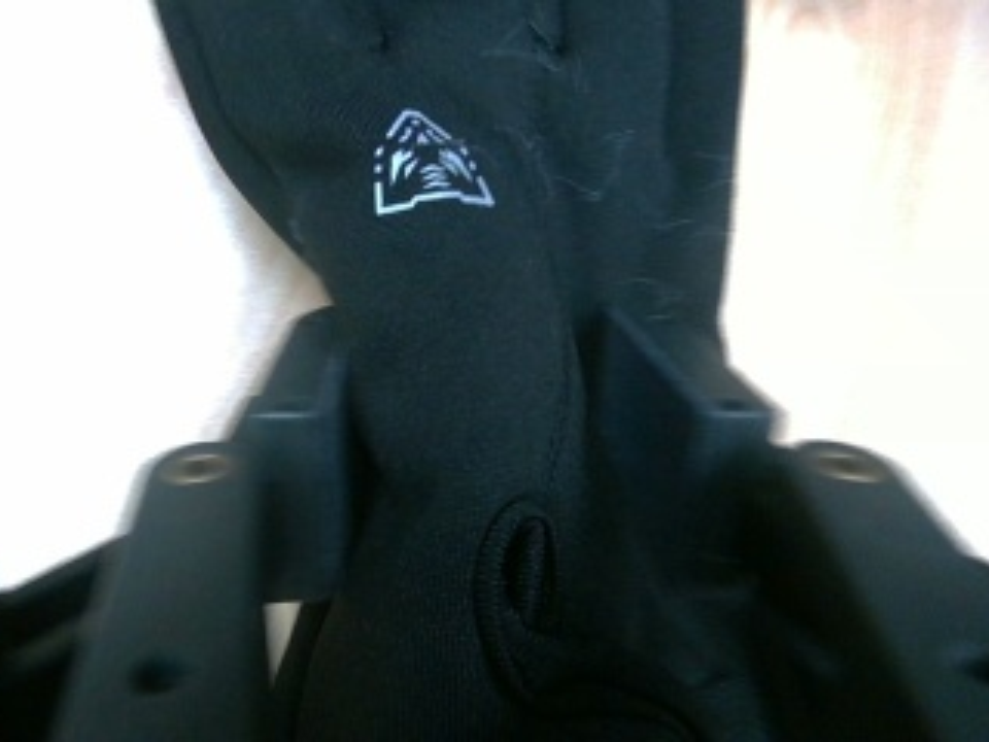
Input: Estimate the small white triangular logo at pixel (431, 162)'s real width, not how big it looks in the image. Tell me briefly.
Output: 14 millimetres wide.
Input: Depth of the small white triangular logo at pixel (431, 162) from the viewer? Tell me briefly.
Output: Roughly 97 millimetres.
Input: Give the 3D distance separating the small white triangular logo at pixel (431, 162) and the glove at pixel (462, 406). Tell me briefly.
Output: roughly 36 millimetres
